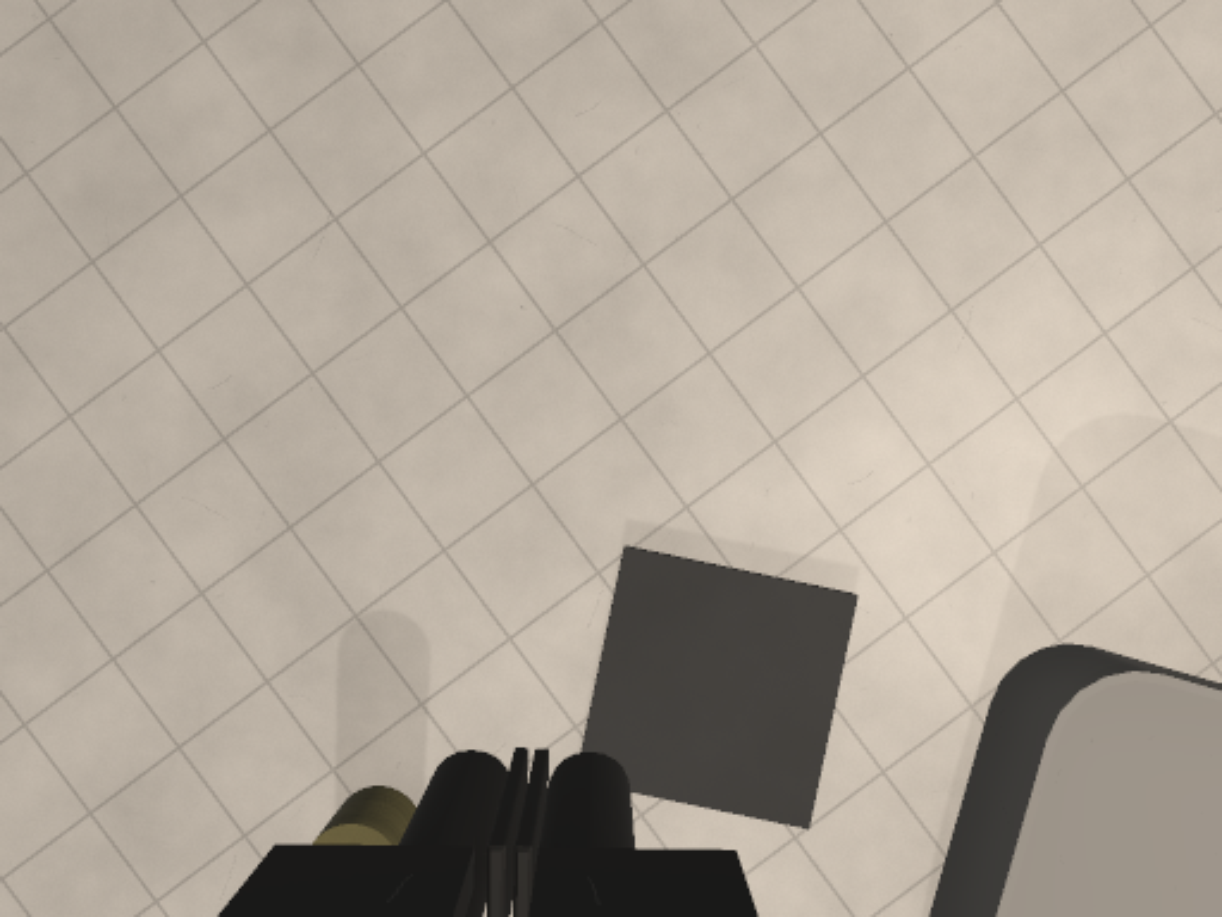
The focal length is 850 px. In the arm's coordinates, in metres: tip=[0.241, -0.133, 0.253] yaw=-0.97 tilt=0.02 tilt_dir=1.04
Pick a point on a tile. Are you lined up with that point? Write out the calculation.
Tile: pixel (719, 684)
Going straight down, the gripper lands at: (577, 590)
Gap right in the picture ≈ 0.056 m
Gap up in the picture ≈ -0.035 m
Picture right, in the arm's axes = (cos(yaw), sin(yaw)) = (cos(-0.97), sin(-0.97)) = (0.565, -0.825)
Picture up, in the arm's axes = (-sin(yaw), cos(yaw)) = (0.825, 0.565)
Move = gap right × picture right + gap up × picture up = 0.056 × (0.565, -0.825) + (-0.035) × (0.825, 0.565) = (0.003, -0.066) m
Target = tip + move = (0.241, -0.133) + (0.003, -0.066) = (0.244, -0.199) m
Length of the move = √(0.003² + (-0.066)²) = 0.066 m
Lined up (within 0.02 m)? 0.066 ≥ 0.02, so no
